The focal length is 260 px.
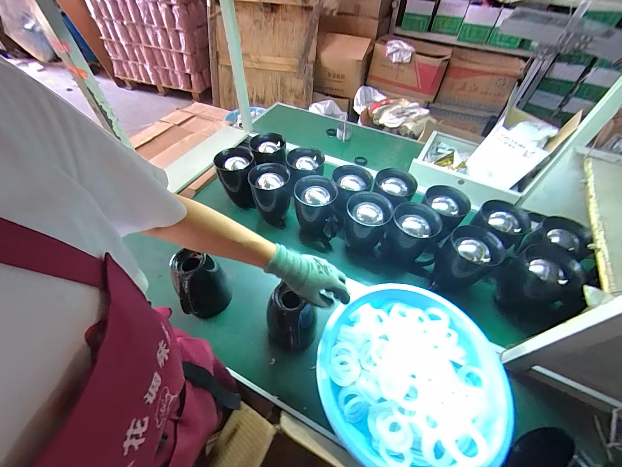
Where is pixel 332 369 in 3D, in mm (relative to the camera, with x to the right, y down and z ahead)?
(48, 299, 580)

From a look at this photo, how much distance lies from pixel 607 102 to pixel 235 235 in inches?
38.11

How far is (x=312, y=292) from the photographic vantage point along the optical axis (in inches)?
18.12

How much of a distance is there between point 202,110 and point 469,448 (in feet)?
9.25

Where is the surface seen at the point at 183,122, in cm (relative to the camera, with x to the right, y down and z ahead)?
(-112.7, -97.3, 232.5)

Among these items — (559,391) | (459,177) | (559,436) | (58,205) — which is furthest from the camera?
(459,177)

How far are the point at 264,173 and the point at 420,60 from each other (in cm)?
230.3

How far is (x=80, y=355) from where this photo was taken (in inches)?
7.65

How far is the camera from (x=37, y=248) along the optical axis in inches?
7.04

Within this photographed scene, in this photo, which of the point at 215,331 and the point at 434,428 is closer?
the point at 434,428

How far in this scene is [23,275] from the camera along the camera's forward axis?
16.9 cm

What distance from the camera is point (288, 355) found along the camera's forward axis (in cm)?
67.0

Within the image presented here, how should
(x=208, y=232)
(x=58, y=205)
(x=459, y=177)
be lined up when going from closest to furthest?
(x=58, y=205) < (x=208, y=232) < (x=459, y=177)

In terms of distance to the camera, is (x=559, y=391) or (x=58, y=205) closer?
(x=58, y=205)

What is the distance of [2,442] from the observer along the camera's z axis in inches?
6.20

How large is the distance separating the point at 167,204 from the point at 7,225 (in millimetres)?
168

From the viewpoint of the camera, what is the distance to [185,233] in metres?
0.42

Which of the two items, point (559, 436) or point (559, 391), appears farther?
point (559, 391)

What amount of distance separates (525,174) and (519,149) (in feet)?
0.29

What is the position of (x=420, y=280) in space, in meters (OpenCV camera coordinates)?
(0.346, 0.148, 0.833)

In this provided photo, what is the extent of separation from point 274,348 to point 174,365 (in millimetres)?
385

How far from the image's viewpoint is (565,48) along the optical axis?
172.5 cm

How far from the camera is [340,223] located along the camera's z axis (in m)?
0.91
